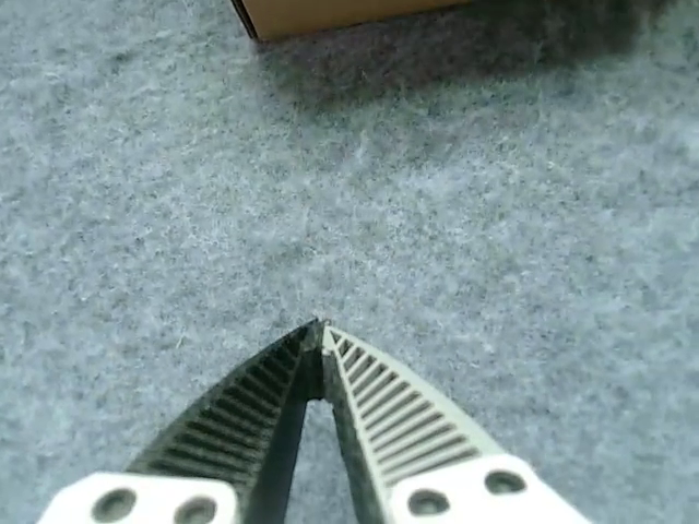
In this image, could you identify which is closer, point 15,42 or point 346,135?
point 346,135

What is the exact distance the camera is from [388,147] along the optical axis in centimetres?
15.4

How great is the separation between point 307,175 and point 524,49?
78mm

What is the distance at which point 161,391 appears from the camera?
0.487 ft

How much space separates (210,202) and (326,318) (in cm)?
5.3

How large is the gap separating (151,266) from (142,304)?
0.47 inches

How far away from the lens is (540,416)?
0.135 meters

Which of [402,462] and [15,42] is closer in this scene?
[402,462]

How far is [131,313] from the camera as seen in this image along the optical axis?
0.154 meters

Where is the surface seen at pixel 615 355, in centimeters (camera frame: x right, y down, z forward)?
(7.3, 2.6, 13.6)

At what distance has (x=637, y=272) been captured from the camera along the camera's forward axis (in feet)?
0.456

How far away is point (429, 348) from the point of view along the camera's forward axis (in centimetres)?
14.2

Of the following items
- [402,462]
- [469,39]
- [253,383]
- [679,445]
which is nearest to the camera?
[402,462]

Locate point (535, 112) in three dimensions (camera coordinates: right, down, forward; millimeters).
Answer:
(57, -45, 150)

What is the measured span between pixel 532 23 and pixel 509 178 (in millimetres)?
51

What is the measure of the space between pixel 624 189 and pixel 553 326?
4.5cm

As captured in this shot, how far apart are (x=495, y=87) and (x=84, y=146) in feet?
0.443

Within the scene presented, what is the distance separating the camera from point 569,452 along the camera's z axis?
0.436 feet

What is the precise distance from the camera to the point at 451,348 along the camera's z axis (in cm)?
14.1

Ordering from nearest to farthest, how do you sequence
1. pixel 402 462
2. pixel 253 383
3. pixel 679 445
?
pixel 402 462, pixel 253 383, pixel 679 445

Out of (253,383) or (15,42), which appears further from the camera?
(15,42)

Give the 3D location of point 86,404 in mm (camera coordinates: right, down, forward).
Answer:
(-79, 43, 150)

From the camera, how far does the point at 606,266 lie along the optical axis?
14.0cm
